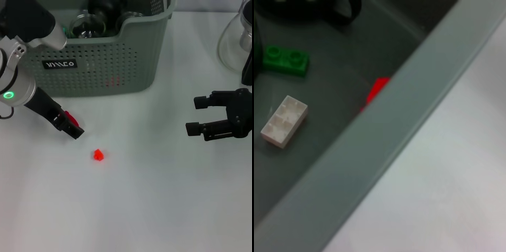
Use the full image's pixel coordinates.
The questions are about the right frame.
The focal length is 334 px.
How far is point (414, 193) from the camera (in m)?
0.22
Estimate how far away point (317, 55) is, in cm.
25.6
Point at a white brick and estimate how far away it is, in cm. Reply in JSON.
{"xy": [285, 121], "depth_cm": 21.8}
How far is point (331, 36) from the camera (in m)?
0.26
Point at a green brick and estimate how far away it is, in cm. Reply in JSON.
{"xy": [286, 60], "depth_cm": 24.1}
